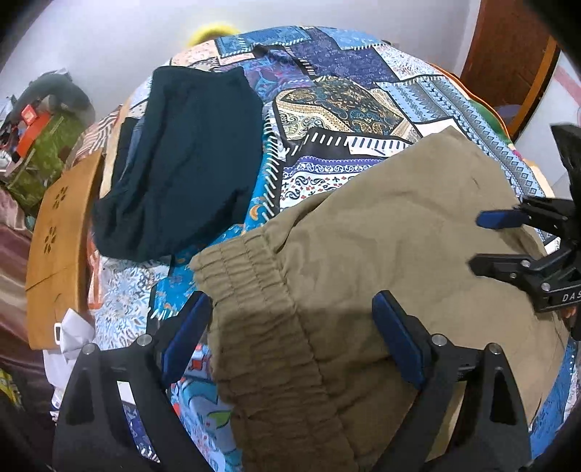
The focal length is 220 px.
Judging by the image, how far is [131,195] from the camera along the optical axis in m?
0.217

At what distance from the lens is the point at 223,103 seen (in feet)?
0.950

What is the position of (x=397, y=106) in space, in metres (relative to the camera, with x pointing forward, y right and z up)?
(0.325, 0.192, 0.231)

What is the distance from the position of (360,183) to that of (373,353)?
0.118 metres

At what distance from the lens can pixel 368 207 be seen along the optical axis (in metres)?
0.145

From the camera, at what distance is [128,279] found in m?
0.241

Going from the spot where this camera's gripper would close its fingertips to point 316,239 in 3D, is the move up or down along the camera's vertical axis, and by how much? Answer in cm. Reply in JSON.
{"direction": "up", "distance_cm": 3.2}

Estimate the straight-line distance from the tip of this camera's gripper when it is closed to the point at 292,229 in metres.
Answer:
0.038

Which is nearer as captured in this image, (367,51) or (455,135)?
(455,135)

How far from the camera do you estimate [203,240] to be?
24.4 centimetres

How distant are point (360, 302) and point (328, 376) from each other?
0.132 ft

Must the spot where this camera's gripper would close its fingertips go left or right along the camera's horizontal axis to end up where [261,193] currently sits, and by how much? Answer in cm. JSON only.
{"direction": "left", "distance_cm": 2.6}

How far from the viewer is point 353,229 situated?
5.18 inches

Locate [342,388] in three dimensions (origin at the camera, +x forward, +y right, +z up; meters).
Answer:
(0.082, 0.023, -0.070)

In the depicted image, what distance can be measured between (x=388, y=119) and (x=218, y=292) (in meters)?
0.292

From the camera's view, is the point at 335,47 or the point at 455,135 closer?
the point at 455,135

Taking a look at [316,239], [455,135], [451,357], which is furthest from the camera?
[455,135]

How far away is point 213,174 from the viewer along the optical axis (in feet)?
0.807

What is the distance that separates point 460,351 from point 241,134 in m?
0.295

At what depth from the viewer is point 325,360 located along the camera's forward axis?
90 millimetres

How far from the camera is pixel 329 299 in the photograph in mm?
106

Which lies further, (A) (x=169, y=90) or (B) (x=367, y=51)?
(B) (x=367, y=51)

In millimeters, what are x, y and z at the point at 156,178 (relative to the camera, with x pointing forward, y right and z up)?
(239, -170, 70)

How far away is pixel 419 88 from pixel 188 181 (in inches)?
18.03

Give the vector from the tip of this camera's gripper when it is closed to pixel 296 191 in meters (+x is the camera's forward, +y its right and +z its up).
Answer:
(0.071, 0.005, 0.074)

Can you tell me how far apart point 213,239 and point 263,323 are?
16.9 centimetres

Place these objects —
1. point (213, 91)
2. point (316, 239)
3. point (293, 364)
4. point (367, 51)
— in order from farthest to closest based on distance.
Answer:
1. point (367, 51)
2. point (213, 91)
3. point (316, 239)
4. point (293, 364)
